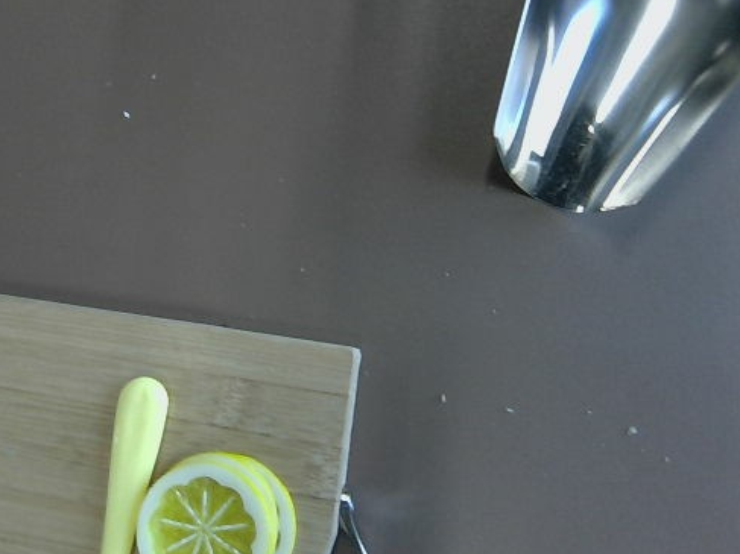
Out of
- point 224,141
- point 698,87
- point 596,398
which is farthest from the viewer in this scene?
point 224,141

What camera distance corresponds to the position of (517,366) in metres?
0.32

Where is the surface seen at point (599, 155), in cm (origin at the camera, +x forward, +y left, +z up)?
(30.5, -9.9, 5.3)

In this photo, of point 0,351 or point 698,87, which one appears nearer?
point 698,87

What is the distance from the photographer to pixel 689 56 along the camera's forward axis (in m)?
0.30

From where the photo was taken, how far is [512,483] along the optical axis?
0.32 metres

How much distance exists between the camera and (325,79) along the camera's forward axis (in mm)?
337

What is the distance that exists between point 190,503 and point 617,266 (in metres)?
0.21

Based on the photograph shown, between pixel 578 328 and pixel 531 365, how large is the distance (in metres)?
0.03

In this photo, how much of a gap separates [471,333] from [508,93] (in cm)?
10.7

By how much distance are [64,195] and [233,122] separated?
94 mm

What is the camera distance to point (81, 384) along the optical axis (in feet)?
1.06

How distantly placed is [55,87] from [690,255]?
317mm

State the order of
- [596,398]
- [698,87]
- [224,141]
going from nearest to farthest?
[698,87] < [596,398] < [224,141]

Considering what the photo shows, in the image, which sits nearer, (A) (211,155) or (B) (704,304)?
(B) (704,304)

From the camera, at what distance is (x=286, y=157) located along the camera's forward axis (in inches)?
13.24

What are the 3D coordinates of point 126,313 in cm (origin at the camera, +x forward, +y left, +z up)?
(33.9, 11.9, -1.8)

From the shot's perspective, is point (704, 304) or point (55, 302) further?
point (55, 302)

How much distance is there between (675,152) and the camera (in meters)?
0.29

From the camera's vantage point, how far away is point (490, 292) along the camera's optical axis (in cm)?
32.3

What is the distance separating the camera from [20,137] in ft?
1.15

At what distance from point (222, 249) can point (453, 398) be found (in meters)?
0.13

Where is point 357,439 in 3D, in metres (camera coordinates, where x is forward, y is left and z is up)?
(0.325, 0.006, -0.074)
